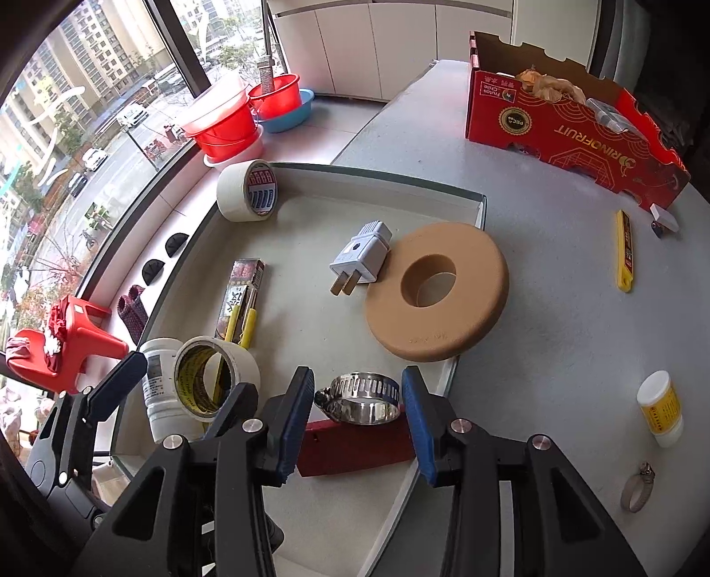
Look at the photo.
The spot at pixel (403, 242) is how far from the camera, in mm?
165 millimetres.
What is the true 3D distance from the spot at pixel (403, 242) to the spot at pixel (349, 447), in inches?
Approximately 4.9 inches.
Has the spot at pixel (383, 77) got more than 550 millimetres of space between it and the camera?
Yes.
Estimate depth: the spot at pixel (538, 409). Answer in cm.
It's roughly 13.9 centimetres from the lens.
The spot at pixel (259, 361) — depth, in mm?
Its depth is about 171 millimetres.
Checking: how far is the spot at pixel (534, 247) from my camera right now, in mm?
Depth: 181 millimetres.
